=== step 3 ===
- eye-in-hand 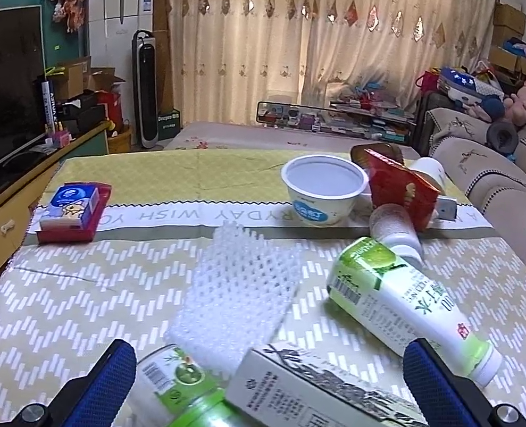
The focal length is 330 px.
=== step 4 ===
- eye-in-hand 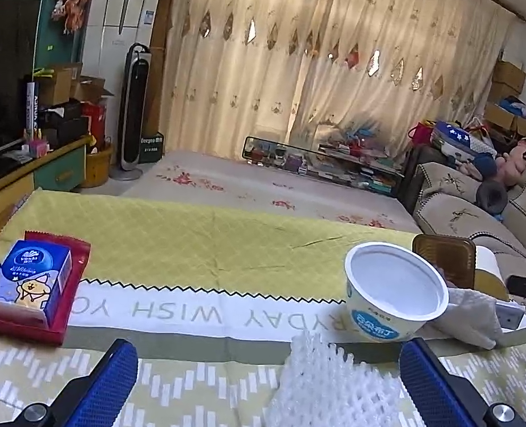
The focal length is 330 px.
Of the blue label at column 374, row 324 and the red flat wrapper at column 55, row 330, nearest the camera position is the red flat wrapper.
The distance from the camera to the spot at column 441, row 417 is 6.8 cm.
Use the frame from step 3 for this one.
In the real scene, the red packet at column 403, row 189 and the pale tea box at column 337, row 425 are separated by 25.6 cm, point to point.
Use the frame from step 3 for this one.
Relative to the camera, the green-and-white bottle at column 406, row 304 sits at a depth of 20.8 cm.
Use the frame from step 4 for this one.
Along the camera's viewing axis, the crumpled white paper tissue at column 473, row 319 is 25.1 cm out.
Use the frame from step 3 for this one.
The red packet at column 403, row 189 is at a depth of 31.8 cm.
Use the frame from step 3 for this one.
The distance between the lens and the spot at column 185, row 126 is 263.3 cm.
